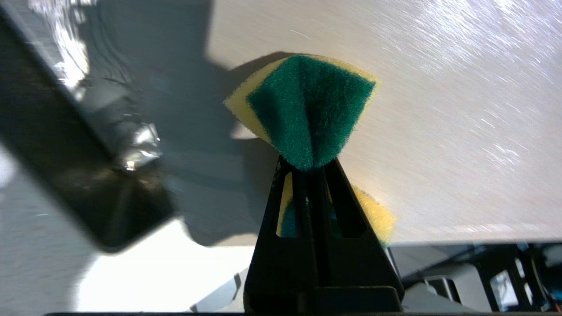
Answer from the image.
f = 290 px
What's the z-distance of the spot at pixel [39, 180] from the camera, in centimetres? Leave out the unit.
25.1

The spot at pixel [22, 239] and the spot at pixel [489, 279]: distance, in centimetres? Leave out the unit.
61.3

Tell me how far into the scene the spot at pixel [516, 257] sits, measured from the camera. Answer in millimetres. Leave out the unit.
484

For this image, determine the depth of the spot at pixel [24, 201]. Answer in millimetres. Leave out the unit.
242

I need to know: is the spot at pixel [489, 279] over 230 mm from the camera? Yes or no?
Yes

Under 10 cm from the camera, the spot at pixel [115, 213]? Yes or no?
No

